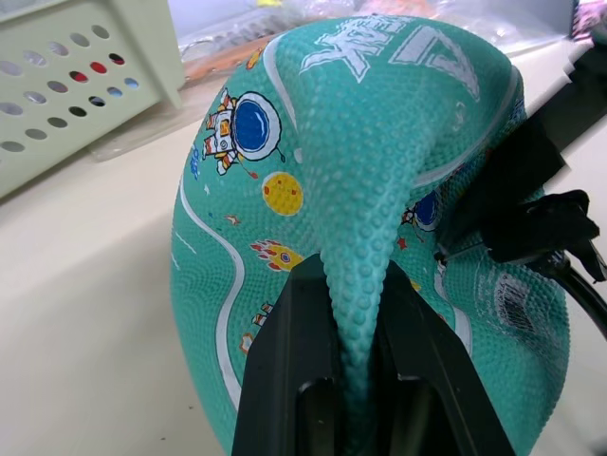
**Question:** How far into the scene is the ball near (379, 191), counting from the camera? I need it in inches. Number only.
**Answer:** 2.6

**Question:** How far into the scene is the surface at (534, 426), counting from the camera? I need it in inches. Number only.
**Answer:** 4.9

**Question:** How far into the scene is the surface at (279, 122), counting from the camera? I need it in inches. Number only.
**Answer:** 4.2

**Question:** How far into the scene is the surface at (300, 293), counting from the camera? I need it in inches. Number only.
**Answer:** 2.6

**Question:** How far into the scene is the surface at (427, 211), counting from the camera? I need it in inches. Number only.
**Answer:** 5.8

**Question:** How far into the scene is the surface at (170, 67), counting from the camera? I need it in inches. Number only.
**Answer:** 13.6

